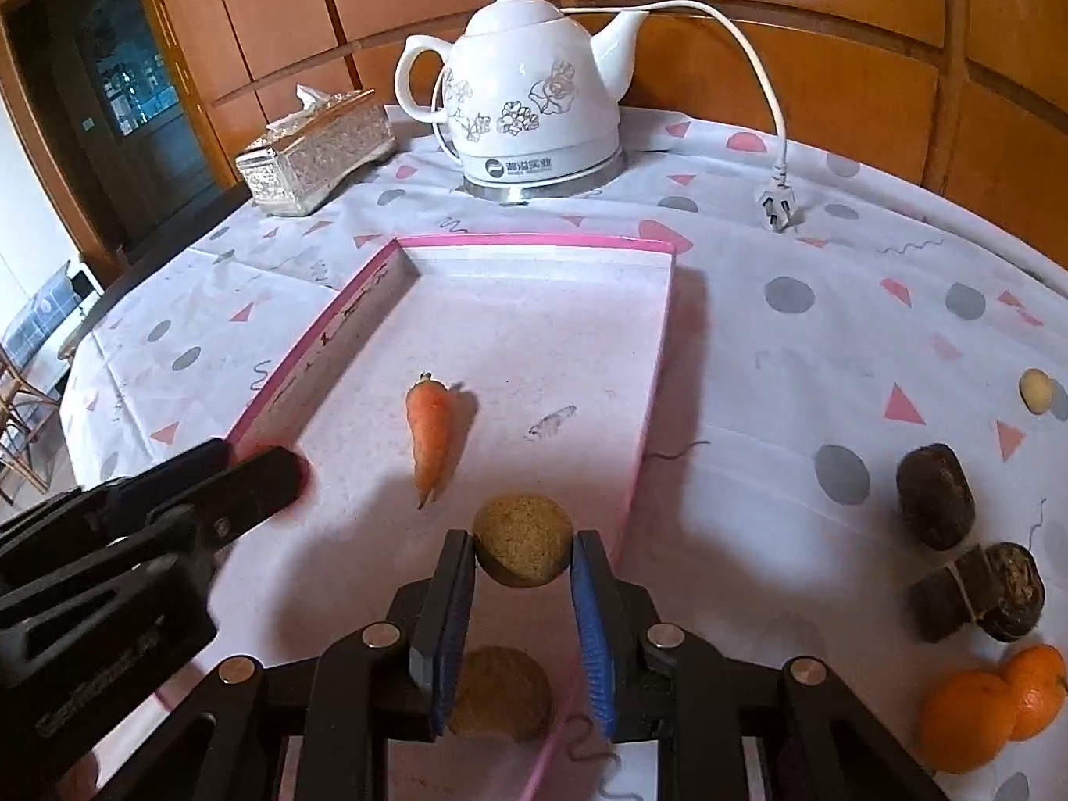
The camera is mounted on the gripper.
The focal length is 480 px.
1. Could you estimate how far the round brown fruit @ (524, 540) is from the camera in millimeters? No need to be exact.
114 mm.
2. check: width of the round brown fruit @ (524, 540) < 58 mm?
Yes.
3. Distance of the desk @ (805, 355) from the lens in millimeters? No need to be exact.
215 mm.
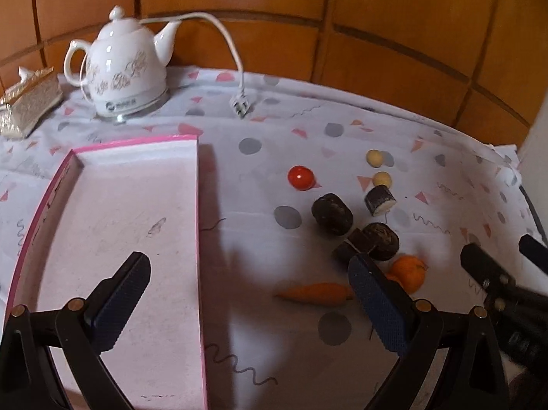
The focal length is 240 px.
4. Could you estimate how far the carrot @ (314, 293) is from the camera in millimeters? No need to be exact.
173 mm.
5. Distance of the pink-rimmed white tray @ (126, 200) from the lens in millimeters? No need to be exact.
240 mm.
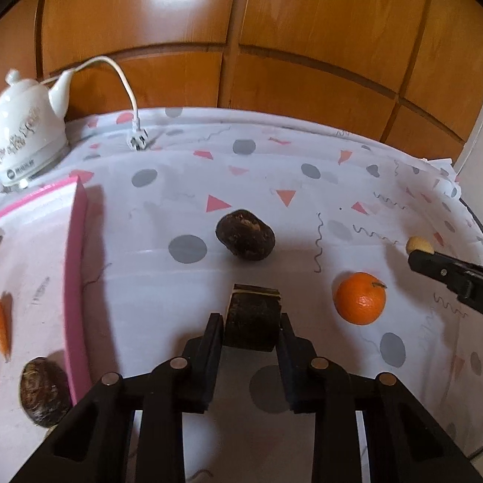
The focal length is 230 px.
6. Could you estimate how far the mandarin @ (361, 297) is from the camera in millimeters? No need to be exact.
141 mm.
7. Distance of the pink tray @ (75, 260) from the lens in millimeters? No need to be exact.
136 mm.
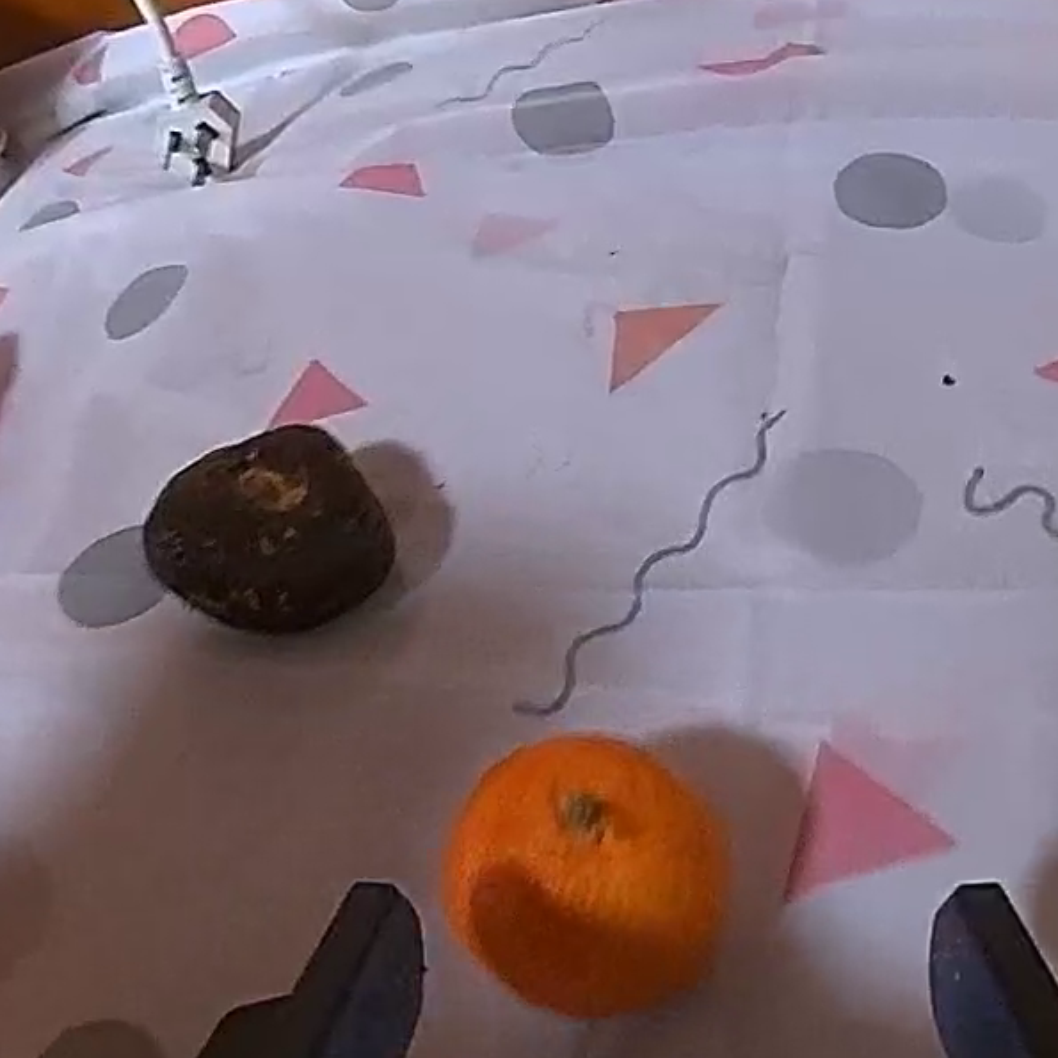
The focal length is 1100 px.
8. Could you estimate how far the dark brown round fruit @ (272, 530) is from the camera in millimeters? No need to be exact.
192 mm.
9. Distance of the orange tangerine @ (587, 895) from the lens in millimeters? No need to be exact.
133 mm.
